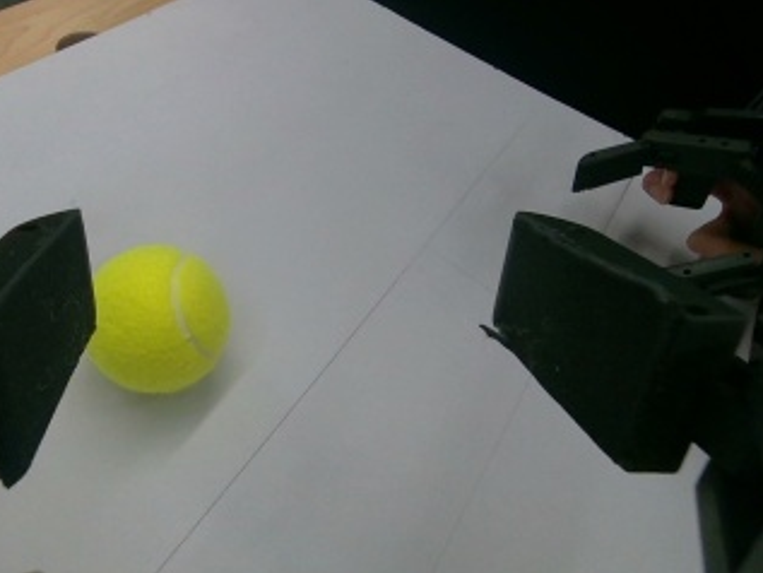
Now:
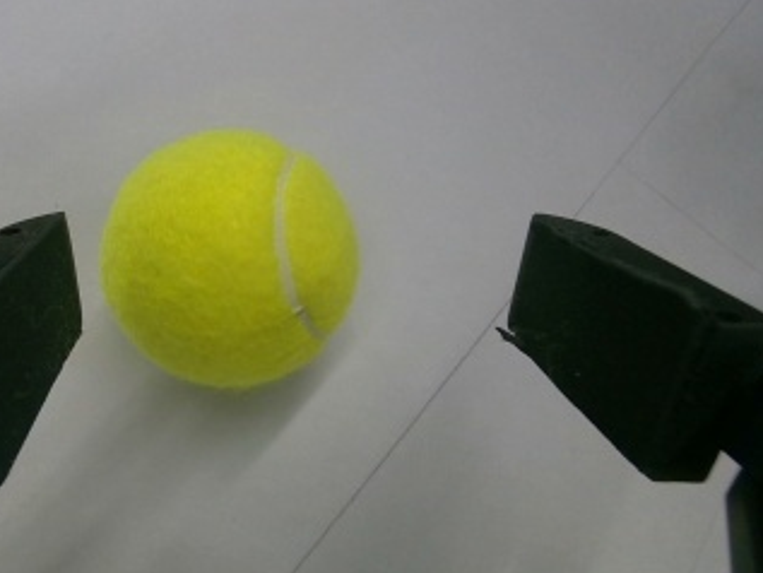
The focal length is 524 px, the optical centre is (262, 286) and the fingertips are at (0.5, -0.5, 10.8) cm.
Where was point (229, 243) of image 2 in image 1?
[147, 302]
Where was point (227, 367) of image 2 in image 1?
[152, 373]
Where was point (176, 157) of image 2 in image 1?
[121, 260]
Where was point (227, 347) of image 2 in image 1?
[151, 360]
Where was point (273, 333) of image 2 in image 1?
[175, 350]
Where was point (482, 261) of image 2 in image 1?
[326, 317]
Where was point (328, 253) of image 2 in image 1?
[205, 306]
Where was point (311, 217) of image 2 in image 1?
[193, 287]
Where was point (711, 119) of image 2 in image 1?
[489, 213]
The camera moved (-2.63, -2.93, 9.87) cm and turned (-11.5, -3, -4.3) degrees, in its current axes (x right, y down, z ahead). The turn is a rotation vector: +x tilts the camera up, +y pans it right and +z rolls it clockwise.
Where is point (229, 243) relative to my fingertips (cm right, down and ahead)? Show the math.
Match in image 1: (147, 302)
Lens distortion: small
Without the rotation = (147, 302) rotated by (11.5, 3, 4.3) degrees = (177, 189)
Shift in y = 189 - 243 = -54 px
Pixels from centre = 189 - 286 = -97 px
Depth = (focal length * move down - pixels from centre * move ahead) / shift = (524 * (-2.93) - (-97) * 9.87) / (-54) = (-1535.32 - (-957.39)) / (-54) = -577.93 / (-54) = 10.7 cm
Right of the camera = (x - centre x) * depth / focal length = (229 - 262) * 10.7 / 524 = -0.7 cm
Down from the camera = (y - centre y) * depth / focal length = (243 - 286) * 10.7 / 524 = -0.9 cm
From the fingertips = (right, down, depth) - fingertips = (-0.7, -0.9, 10.7) - (0.5, -0.5, 10.8) = (-1.2, -0.4, -0.1) cm
Would closing now pinch that exact spot? yes
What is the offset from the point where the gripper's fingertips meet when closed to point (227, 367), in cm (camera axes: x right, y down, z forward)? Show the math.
Match in image 1: (152, 373)
Lens distortion: small
Without the rotation = (152, 373) rotated by (11.5, 3, 4.3) degrees = (179, 260)
Shift in y = 260 - 367 = -107 px
Pixels from centre = 260 - 286 = -26 px
Depth = (focal length * move down - pixels from centre * move ahead) / shift = (524 * (-2.93) - (-26) * 9.87) / (-107) = (-1535.32 - (-256.62)) / (-107) = -1278.7 / (-107) = 12.0 cm
Right of the camera = (x - centre x) * depth / focal length = (227 - 262) * 12.0 / 524 = -0.8 cm
Down from the camera = (y - centre y) * depth / focal length = (367 - 286) * 12.0 / 524 = 1.9 cm
From the fingertips = (right, down, depth) - fingertips = (-0.8, 1.9, 12.0) - (0.5, -0.5, 10.8) = (-1.3, 2.4, 1.2) cm
Would closing now pinch that exact spot? no
